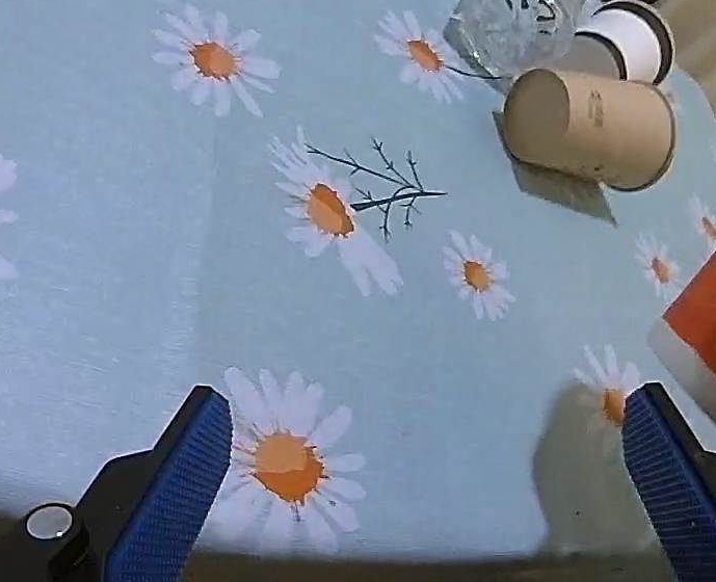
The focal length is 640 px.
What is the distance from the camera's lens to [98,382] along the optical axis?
0.554ft

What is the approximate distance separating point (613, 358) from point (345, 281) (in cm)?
16.4

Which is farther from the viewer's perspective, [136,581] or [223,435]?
[223,435]

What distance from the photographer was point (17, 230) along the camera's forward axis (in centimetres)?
17.0

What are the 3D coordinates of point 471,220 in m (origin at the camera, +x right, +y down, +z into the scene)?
(0.052, -0.032, 0.294)

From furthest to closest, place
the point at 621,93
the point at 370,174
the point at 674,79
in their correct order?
the point at 674,79, the point at 621,93, the point at 370,174

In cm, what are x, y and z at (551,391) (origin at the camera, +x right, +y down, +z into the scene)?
(8.6, 4.6, 27.7)

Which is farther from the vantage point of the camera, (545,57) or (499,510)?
(545,57)

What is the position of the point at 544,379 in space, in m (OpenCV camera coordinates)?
(0.082, 0.041, 0.277)

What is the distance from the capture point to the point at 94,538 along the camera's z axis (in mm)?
80

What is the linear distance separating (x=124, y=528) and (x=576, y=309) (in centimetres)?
27.5

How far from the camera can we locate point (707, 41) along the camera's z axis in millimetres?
1141

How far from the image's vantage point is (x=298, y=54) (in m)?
0.272

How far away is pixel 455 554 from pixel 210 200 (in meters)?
0.149

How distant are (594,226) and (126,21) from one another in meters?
0.279

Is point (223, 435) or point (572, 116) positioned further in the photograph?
point (572, 116)

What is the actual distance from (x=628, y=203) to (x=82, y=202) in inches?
13.61

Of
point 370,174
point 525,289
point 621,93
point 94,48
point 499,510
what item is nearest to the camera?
point 94,48

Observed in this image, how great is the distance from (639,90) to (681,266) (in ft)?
0.479

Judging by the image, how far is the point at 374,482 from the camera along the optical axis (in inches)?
8.15

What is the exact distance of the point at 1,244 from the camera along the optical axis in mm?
165

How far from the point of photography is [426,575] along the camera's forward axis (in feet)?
0.699

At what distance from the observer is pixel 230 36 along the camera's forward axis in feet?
0.823
